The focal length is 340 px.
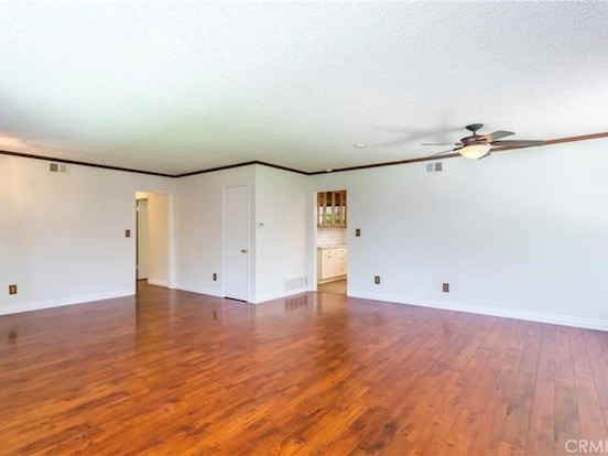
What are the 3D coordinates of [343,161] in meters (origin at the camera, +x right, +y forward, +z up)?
(0.65, 5.80, 1.11)

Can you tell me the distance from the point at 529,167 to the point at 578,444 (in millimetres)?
3694

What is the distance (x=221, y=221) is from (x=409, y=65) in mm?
4519

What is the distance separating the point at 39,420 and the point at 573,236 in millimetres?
5747

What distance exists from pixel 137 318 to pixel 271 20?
426 cm

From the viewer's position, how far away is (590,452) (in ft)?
6.57

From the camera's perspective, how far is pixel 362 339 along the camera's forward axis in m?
3.89

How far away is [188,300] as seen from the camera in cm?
596

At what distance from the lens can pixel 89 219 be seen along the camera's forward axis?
575 cm

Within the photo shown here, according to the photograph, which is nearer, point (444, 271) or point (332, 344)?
point (332, 344)

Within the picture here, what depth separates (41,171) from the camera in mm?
5235

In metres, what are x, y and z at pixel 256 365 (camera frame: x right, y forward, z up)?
(-0.44, 3.14, -1.26)

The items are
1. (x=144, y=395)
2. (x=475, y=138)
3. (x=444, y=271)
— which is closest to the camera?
(x=144, y=395)

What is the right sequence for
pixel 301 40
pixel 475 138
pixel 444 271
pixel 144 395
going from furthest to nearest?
pixel 444 271 → pixel 475 138 → pixel 144 395 → pixel 301 40

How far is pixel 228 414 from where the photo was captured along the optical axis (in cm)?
230

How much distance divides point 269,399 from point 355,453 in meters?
0.80

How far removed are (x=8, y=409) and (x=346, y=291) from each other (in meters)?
5.26

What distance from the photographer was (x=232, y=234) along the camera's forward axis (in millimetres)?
6076

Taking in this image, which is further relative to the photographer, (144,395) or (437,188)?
(437,188)

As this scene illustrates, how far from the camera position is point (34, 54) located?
7.20ft

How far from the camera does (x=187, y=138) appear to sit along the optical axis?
4.25m

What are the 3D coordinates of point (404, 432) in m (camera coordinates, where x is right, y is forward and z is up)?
(0.62, 2.14, -1.25)

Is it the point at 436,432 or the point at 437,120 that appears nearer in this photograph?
the point at 436,432
